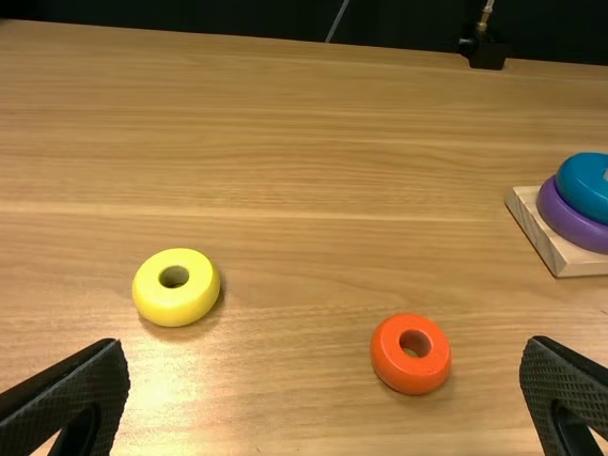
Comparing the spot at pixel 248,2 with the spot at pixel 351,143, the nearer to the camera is the spot at pixel 351,143.
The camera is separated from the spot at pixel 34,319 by 23.6 cm.
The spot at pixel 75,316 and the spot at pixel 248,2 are 47.3 cm apart.
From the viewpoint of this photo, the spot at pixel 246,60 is 50.2 cm away.
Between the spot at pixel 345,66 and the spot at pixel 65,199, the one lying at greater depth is the spot at pixel 345,66.
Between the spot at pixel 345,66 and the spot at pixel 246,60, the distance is 12.2 cm.
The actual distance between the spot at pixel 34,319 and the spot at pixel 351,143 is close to 27.8 cm.
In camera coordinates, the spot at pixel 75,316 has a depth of 23.8 cm.
